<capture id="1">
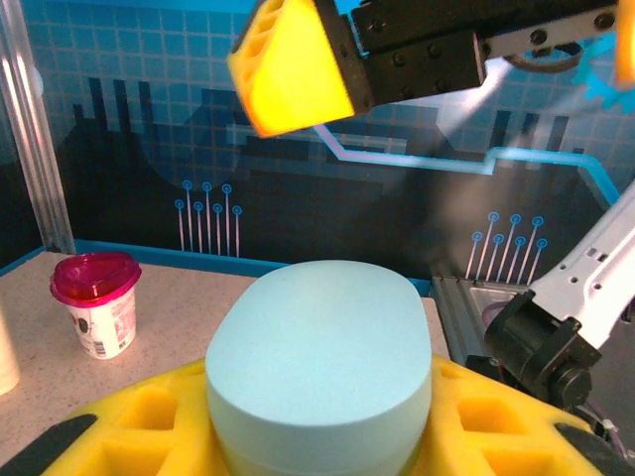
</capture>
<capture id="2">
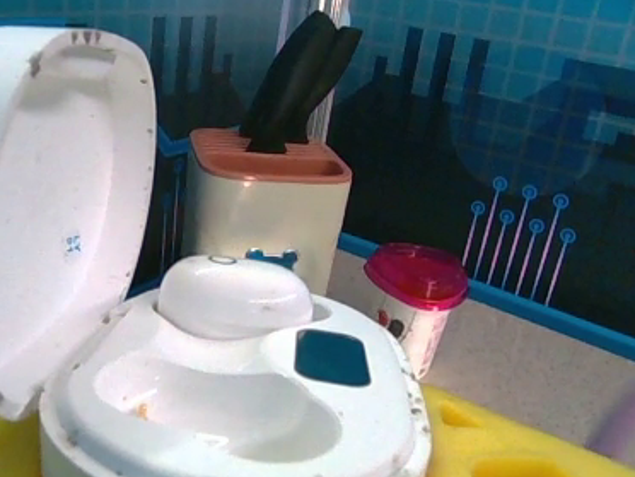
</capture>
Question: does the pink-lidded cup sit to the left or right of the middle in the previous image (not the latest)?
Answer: Left.

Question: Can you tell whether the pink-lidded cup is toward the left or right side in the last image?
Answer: Right.

